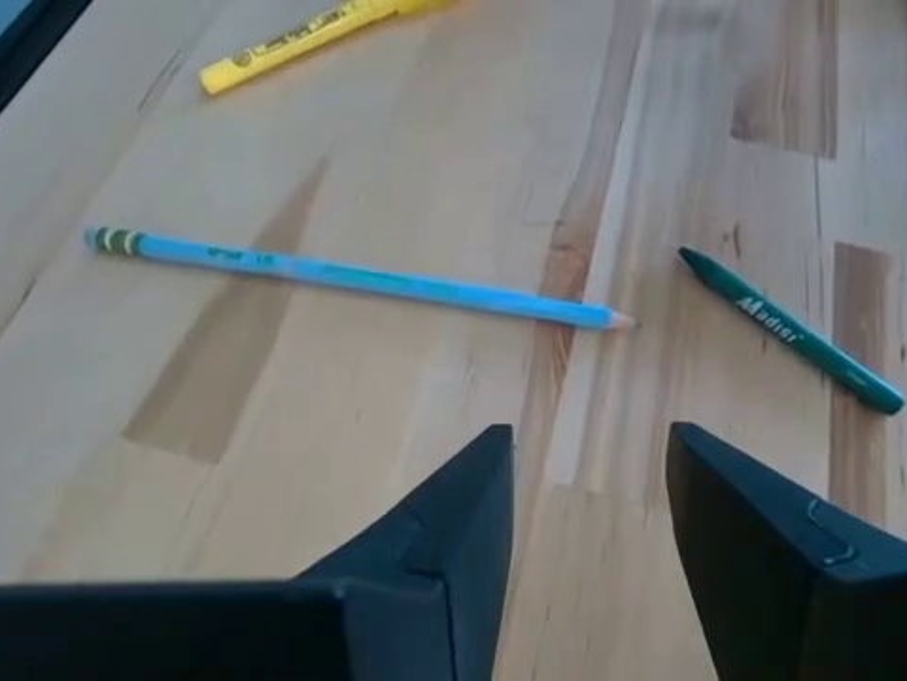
- Which would a vertical shutter slit moving right-to-left across the frame expose first, the yellow pencil located at (322,31) or the green pencil located at (805,341)?
A) the yellow pencil
B) the green pencil
- B) the green pencil
- As a shutter curtain closes across the frame starting from the right, which is hidden last, the green pencil located at (805,341) or the blue pencil located at (119,243)?
A) the blue pencil
B) the green pencil
- A) the blue pencil
- If this photo were flipped upside down, would the green pencil located at (805,341) appear below the yellow pencil located at (322,31)?
A) no
B) yes
- A) no
- If this photo were flipped top-to-bottom, would the yellow pencil located at (322,31) appear to the right or left of the blue pencil located at (119,243)?
A) left
B) right
- B) right
